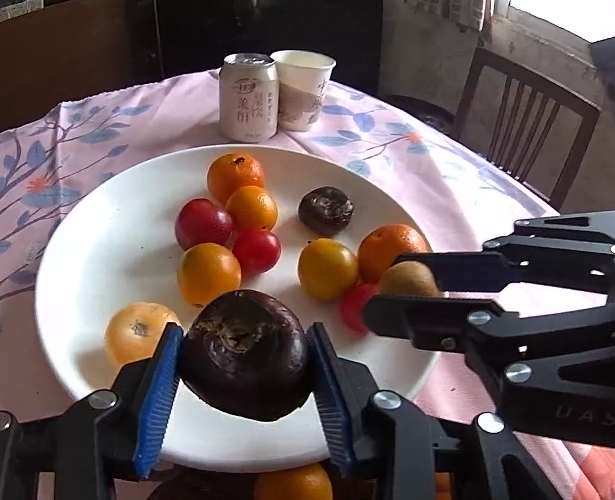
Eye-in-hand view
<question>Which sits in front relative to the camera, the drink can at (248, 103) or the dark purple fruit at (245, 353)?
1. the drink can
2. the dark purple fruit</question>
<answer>2. the dark purple fruit</answer>
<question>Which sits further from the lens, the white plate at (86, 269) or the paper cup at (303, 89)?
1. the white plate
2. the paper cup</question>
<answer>2. the paper cup</answer>
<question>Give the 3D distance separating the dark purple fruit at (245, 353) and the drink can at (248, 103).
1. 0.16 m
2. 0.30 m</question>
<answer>2. 0.30 m</answer>
